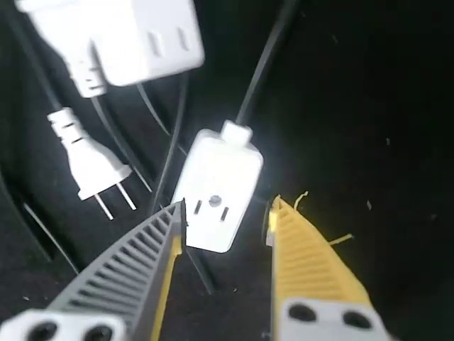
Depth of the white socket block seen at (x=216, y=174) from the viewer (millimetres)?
130 mm
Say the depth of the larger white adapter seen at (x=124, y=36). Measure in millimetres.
97 mm
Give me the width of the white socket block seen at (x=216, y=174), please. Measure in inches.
1.2 in
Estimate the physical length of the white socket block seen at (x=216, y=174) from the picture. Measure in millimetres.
56 mm
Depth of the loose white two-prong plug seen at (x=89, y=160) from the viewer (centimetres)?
13.9 cm
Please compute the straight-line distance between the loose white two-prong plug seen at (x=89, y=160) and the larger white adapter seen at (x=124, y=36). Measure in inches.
2.4 in
